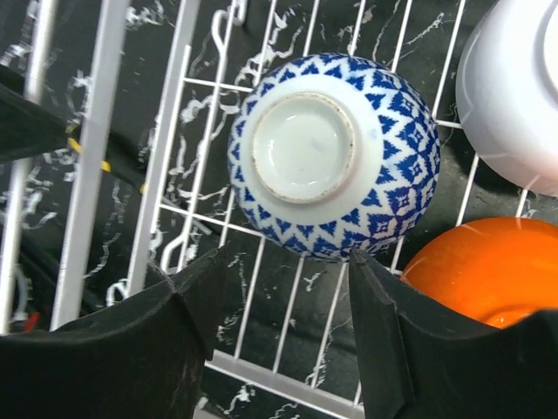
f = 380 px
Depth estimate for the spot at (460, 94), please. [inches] 7.1 in
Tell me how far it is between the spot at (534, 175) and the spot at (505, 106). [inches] 1.4 in
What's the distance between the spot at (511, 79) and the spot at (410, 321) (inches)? 4.8 in
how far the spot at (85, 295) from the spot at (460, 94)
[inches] 13.3 in
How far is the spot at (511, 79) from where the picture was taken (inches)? 5.7 in
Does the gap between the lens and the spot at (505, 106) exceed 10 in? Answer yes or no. no
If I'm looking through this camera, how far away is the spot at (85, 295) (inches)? 13.7 in
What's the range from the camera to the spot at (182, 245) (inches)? 12.0 in
